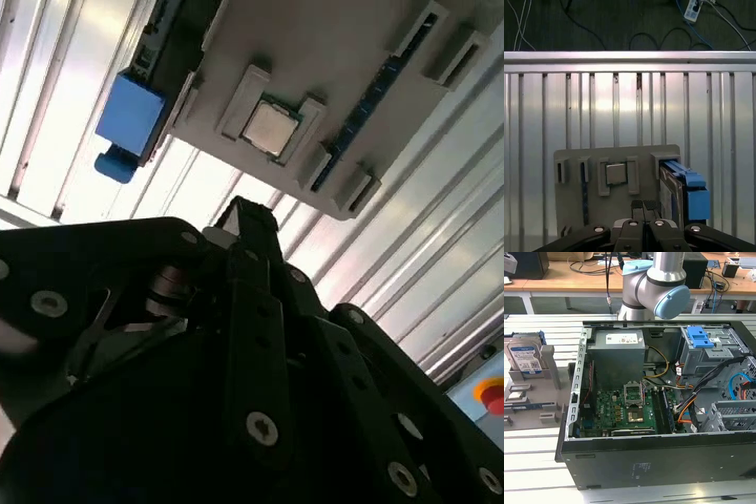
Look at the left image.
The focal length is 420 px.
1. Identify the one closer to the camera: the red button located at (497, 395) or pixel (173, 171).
Pixel (173, 171)
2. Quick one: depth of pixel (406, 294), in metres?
0.418 metres
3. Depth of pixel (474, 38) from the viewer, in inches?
10.8 inches
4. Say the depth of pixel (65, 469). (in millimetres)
54 millimetres
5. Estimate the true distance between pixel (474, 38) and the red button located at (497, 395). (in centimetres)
32.2 centimetres
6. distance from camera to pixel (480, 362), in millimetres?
433 millimetres
